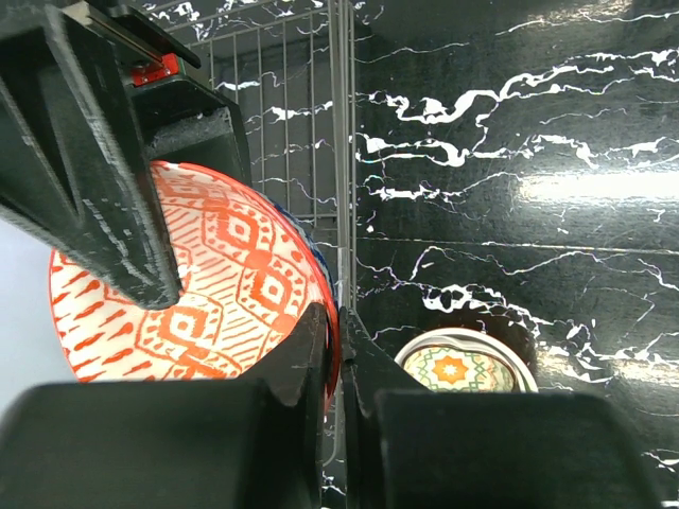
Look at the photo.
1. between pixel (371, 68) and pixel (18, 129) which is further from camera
pixel (371, 68)
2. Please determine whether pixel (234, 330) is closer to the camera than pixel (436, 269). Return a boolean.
true
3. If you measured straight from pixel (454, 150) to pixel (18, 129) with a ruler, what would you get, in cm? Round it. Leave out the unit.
32
